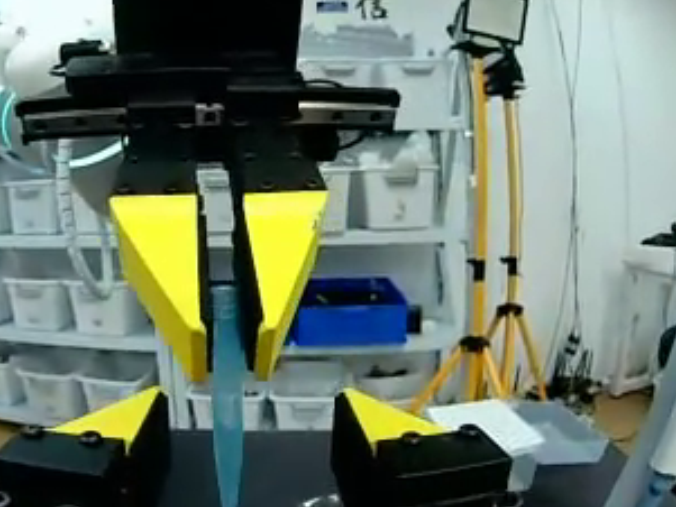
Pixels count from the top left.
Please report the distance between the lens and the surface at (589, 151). It's about 234.6 cm away.
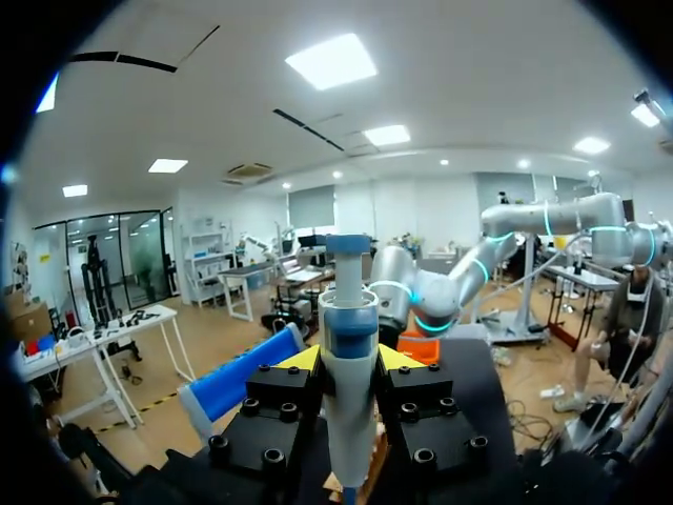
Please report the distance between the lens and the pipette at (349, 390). It's about 9.1 cm away.
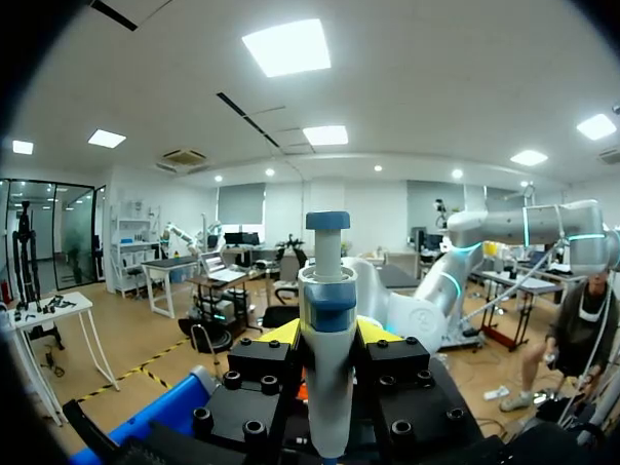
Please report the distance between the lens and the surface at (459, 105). It's about 168.9 cm away.
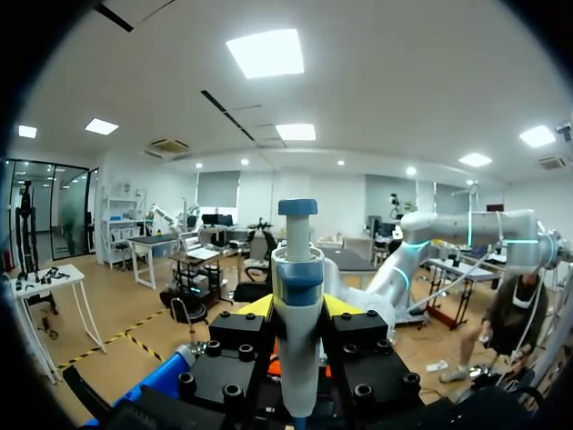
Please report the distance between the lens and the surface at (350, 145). It's about 346.8 cm away.
